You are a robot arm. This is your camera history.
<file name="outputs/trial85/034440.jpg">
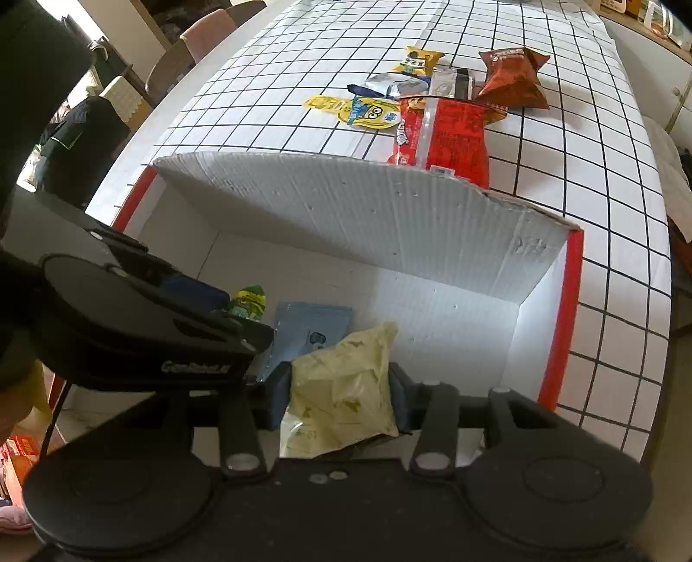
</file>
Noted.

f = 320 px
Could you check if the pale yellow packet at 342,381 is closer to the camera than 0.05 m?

No.

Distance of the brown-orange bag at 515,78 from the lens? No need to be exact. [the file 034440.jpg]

0.23 m.

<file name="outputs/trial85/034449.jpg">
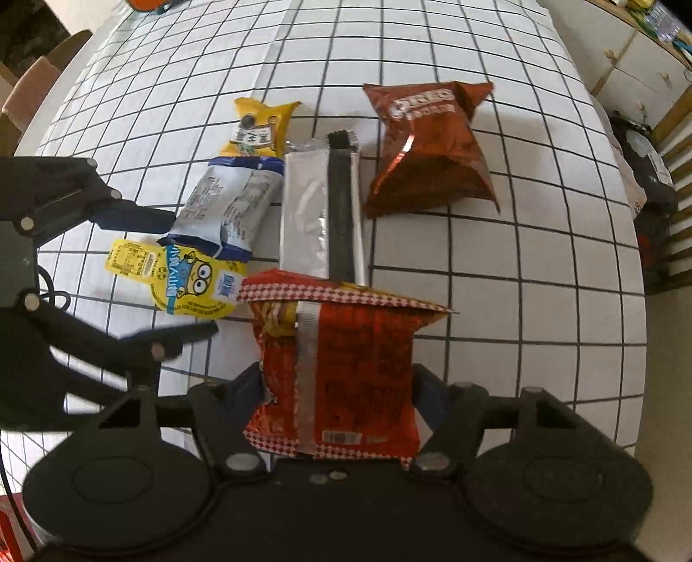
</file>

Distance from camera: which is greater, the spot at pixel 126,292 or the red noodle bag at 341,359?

The spot at pixel 126,292.

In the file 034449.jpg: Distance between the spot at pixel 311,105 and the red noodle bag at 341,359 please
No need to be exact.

0.20 m.

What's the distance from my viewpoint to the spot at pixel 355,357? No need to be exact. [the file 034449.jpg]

0.13 m.

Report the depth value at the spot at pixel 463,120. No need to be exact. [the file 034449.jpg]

0.15 m.

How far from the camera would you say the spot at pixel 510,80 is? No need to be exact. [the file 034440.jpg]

0.24 m.

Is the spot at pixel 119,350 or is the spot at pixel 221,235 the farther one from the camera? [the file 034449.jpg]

The spot at pixel 221,235.

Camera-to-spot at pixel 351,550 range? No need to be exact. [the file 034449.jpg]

0.04 m.

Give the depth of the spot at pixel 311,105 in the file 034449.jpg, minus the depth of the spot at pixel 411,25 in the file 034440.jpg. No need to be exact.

-0.15 m.

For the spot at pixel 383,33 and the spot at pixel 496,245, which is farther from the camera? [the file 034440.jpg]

The spot at pixel 383,33.

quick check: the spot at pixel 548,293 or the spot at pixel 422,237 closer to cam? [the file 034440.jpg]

The spot at pixel 548,293.

